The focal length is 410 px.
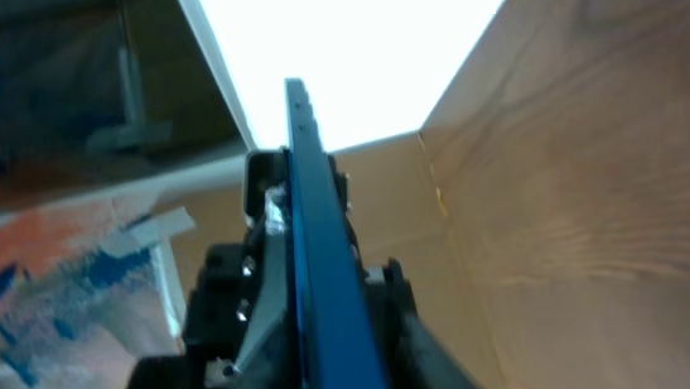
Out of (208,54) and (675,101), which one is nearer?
(675,101)

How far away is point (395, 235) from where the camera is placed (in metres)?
0.879

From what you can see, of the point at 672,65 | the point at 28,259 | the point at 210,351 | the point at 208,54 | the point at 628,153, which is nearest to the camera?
the point at 210,351

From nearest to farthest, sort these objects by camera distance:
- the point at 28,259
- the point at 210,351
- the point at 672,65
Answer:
the point at 210,351 < the point at 672,65 < the point at 28,259

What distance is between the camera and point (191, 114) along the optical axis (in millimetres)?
835

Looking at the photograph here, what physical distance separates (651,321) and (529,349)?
297 mm

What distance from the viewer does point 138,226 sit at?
2.589ft

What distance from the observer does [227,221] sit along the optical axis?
82.2 cm

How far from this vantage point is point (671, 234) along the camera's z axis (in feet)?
1.212

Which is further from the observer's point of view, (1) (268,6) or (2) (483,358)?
(2) (483,358)

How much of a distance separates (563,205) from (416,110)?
0.370 meters

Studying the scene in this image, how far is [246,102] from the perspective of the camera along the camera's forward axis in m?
0.603

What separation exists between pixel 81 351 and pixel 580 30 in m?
0.908

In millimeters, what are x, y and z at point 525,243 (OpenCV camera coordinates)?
(266, 72, 612)

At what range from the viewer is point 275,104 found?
2.072 feet

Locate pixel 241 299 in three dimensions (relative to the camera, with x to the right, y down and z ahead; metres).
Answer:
(-0.044, 0.045, 0.173)

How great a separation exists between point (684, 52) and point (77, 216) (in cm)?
91.3

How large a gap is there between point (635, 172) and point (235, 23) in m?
0.419

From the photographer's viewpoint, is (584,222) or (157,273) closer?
(584,222)

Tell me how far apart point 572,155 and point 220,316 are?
17.16 inches

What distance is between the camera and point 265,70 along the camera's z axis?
531 millimetres

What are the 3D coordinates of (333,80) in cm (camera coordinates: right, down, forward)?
(-1.7, -16.9, 60.6)

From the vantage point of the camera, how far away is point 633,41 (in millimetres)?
356
